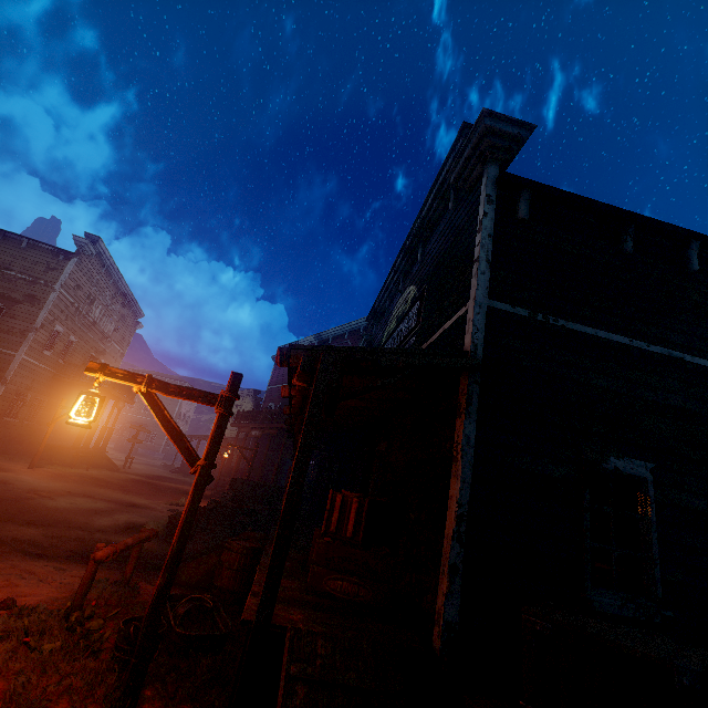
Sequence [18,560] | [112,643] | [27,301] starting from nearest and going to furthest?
[112,643]
[18,560]
[27,301]

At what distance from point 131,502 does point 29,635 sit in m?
11.3

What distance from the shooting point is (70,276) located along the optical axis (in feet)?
65.7

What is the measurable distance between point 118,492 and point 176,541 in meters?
14.8

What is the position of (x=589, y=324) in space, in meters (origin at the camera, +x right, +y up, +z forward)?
(3.34, 0.42, 5.03)

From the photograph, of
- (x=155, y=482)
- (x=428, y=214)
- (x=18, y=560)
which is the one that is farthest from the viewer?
(x=155, y=482)

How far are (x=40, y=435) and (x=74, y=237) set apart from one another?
12530mm

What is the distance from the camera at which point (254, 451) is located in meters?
18.5

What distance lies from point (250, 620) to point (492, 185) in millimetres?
6420

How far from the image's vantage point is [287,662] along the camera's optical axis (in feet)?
9.92

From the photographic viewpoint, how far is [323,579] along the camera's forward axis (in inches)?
177

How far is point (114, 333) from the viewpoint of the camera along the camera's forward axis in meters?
28.4

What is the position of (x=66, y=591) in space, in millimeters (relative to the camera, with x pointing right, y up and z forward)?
(-4400, -3637, 5426)

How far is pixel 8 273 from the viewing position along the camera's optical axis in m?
18.7

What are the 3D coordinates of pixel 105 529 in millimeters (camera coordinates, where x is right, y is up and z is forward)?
(-6533, -4613, 9312)

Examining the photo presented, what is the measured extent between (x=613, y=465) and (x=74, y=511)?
13298mm

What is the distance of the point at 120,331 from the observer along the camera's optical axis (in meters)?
29.3

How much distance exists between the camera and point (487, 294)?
4.87 meters

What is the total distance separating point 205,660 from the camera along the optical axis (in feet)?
13.4

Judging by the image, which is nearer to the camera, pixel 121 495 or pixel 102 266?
pixel 121 495

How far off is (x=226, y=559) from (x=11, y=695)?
10.2 ft

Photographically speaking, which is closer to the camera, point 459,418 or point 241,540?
point 459,418

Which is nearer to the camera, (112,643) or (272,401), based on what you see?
(112,643)
